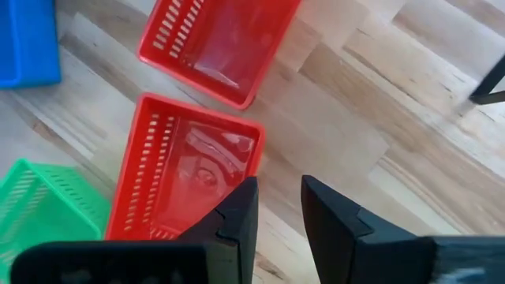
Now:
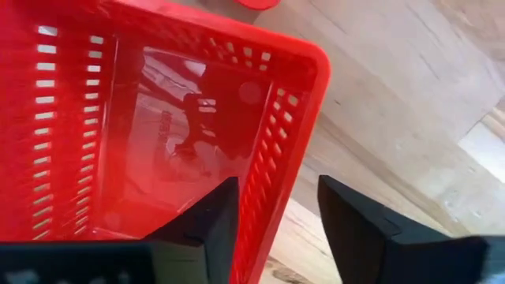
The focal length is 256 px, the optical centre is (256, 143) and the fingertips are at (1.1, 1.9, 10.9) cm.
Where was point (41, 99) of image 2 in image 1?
[146, 144]
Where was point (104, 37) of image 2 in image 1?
[174, 117]
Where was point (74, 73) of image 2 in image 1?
[160, 133]
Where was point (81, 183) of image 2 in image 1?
[151, 191]
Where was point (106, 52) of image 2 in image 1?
[174, 124]
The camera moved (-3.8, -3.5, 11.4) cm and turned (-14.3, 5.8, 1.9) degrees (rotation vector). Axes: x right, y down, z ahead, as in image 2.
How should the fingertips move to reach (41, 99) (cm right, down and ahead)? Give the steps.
Match in image 1: (146, 144)
Lens distortion: small
With the camera's turn undone = (146, 144) rotated by (14.3, -5.8, -1.9) degrees = (109, 82)
Shift in x = 109 − 41 = 68 px
Pixels from centre = 109 − 256 = -147 px
Depth = (focal length × move right − pixels from centre × move ahead) ÷ shift = (256 × (-3.8) − (-147) × 11.4) ÷ 68 = (-972.8 − (-1675.8)) ÷ 68 = 703 ÷ 68 = 10.3 cm
Right of the camera ≈ -8.8 cm
Down from the camera ≈ -1.8 cm
From the fingertips = (right, down, depth) − fingertips = (-8.8, -1.8, 10.3) − (1.1, 1.9, 10.9) = (-9.9, -3.7, -0.6) cm
Is that point where the fingertips would close? no
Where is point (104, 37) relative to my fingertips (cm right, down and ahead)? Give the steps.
Match in image 1: (174, 117)
Lens distortion: small
With the camera's turn undone = (174, 117) rotated by (14.3, -5.8, -1.9) degrees = (136, 50)
Shift in x = 136 − 104 = 32 px
Pixels from centre = 136 − 256 = -120 px
Depth = (focal length × move right − pixels from centre × move ahead) ÷ shift = (256 × (-3.8) − (-120) × 11.4) ÷ 32 = (-972.8 − (-1368)) ÷ 32 = 395.2 ÷ 32 = 12.3 cm
Right of the camera ≈ -7.4 cm
Down from the camera ≈ -5.2 cm
From the fingertips = (right, down, depth) − fingertips = (-7.4, -5.2, 12.3) − (1.1, 1.9, 10.9) = (-8.5, -7.1, 1.4) cm
Is that point where the fingertips would close? no
